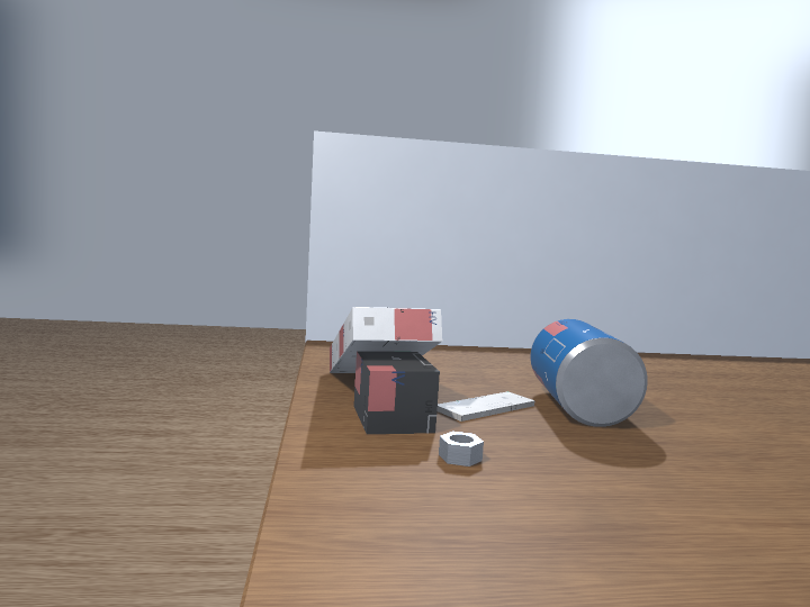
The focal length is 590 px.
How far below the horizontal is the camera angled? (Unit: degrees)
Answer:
7
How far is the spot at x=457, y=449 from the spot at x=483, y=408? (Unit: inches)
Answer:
4.6
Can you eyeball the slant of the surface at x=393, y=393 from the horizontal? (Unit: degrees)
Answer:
90
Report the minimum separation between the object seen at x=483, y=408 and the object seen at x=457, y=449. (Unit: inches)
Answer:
2.6
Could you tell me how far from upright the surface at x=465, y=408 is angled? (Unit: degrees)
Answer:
89
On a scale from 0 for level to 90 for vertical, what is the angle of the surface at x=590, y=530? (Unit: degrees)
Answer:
0
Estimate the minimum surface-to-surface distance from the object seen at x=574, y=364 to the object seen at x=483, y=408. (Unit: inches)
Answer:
0.6
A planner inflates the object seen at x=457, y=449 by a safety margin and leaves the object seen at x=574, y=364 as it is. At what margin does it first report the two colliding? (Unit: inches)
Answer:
4.2
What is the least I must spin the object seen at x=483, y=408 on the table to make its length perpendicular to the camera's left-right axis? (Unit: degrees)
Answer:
52
